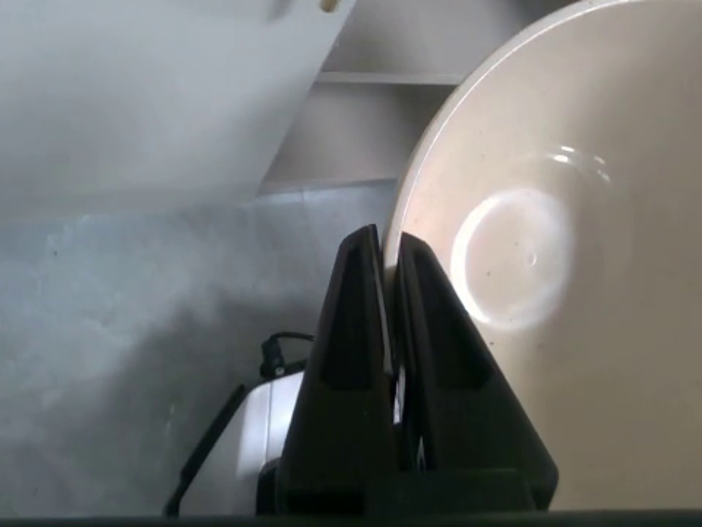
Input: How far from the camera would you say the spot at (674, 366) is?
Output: ~157 millimetres.
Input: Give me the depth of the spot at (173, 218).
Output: ~802 millimetres.
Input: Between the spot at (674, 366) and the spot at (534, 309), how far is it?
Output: ~48 millimetres.
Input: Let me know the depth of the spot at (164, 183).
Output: ~614 millimetres.
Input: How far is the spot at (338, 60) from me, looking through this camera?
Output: ~502 millimetres.
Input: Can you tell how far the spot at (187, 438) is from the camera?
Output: ~740 millimetres.
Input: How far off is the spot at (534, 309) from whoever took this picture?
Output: ~171 millimetres.
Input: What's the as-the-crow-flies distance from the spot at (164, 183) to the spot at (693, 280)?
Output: ~591 millimetres.
